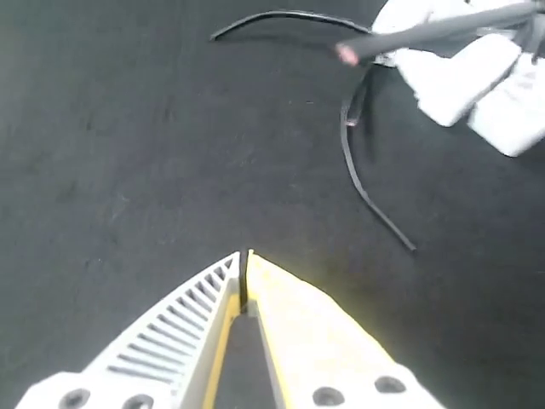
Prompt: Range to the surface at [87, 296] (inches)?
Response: Close to 7.7 in.

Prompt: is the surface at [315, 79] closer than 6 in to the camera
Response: No

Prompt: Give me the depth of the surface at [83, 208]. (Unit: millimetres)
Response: About 221 mm.

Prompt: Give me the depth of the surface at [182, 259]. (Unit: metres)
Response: 0.198 m from the camera.

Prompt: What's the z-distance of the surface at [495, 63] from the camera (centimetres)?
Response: Somewhere near 20.0 cm.

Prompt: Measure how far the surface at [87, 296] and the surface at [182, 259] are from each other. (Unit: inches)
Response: My estimate is 2.0 in.

